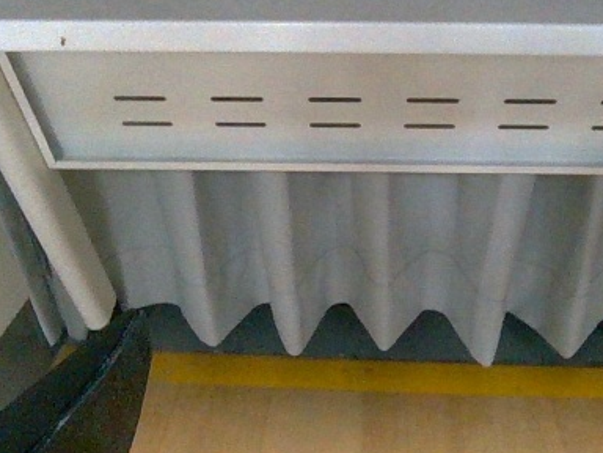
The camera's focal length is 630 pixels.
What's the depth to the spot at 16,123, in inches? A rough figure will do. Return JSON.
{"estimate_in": 22}
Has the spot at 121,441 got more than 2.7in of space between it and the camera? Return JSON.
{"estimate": true}
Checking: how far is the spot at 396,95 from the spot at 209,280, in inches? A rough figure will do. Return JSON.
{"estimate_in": 13}
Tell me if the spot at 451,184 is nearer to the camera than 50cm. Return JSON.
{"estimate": false}
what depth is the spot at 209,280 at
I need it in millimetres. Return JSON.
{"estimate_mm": 763}
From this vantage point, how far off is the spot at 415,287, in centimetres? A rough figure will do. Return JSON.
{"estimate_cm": 80}
